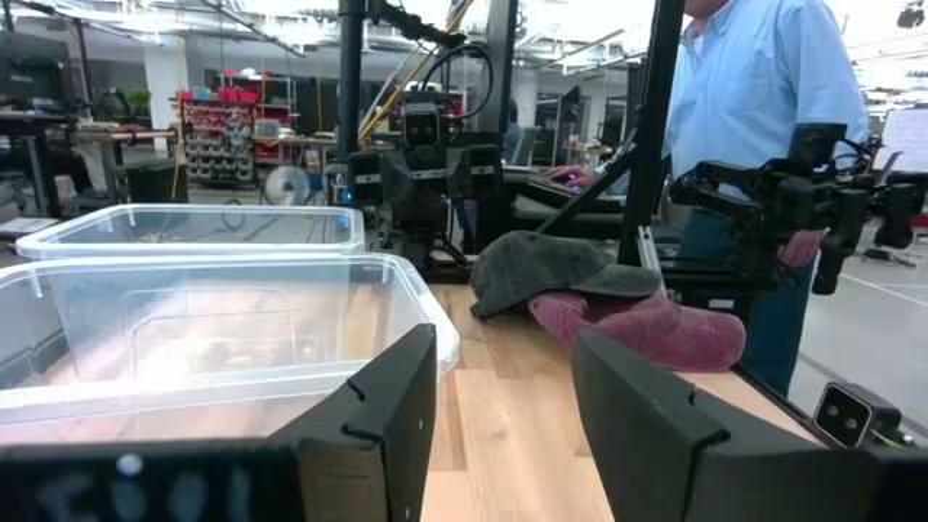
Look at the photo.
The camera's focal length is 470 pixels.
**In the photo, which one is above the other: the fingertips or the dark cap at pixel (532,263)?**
The dark cap at pixel (532,263).

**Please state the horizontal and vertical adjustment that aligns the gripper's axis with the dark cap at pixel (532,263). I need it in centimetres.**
Right 6.0 cm, then down 12.2 cm.

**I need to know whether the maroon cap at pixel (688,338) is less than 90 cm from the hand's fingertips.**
Yes.

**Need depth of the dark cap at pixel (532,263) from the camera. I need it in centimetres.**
52.2 cm.

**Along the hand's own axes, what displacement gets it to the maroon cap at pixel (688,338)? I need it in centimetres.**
Right 21.3 cm, then down 17.9 cm, then forward 32.8 cm.

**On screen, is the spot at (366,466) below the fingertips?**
Yes.

